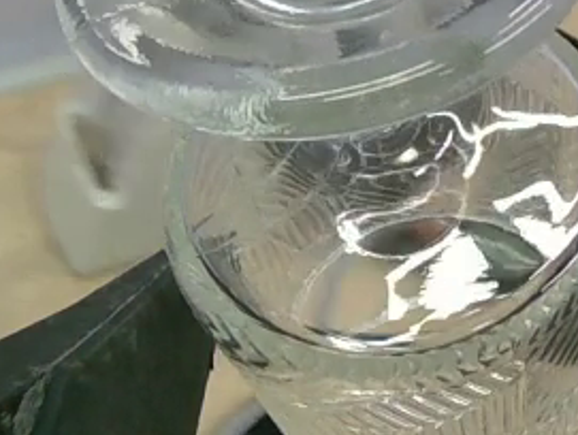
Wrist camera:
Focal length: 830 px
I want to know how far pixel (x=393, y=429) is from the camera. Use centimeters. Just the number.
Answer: 11.5
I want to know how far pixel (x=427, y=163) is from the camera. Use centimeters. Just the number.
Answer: 10.8
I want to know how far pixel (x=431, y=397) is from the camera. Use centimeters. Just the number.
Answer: 10.7
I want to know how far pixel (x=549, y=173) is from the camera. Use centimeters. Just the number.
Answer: 10.6
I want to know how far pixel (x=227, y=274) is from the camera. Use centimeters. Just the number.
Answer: 10.9
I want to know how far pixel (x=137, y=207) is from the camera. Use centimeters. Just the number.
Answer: 53.9
